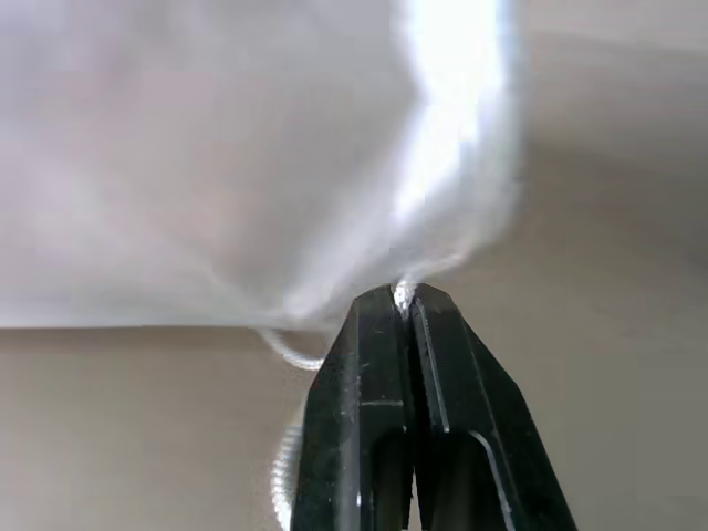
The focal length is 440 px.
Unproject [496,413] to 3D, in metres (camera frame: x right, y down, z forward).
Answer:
(0.019, 0.020, 0.060)

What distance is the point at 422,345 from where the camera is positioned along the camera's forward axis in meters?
0.070

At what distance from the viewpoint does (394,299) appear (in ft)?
0.270

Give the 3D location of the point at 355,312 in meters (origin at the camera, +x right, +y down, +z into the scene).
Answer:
(0.000, 0.008, 0.078)

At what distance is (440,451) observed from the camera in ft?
0.195

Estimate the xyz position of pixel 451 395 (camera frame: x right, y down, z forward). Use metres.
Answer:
(0.013, 0.018, 0.061)

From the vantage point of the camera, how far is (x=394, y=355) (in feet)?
0.220

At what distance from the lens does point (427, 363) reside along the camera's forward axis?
67mm

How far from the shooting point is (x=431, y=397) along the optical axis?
0.062 m

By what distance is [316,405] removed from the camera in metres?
0.062

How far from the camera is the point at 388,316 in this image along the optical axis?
75mm

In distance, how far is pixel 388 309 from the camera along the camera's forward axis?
0.077 metres
